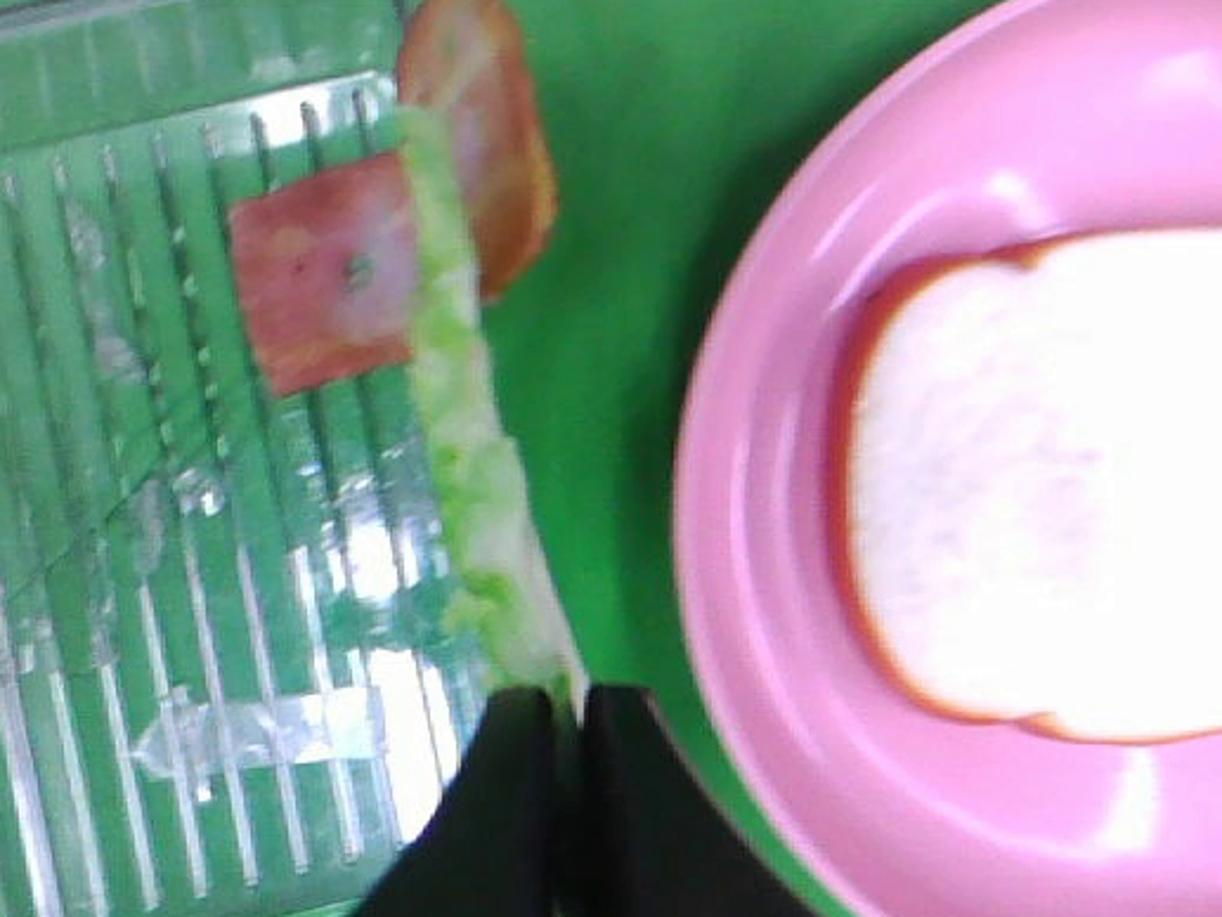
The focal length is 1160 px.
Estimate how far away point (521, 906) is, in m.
0.078
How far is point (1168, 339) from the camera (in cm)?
22.7
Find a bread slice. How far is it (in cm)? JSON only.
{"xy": [1076, 542], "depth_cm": 23.1}
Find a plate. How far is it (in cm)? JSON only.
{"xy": [1128, 889], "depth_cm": 25.1}
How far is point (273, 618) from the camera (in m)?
0.255
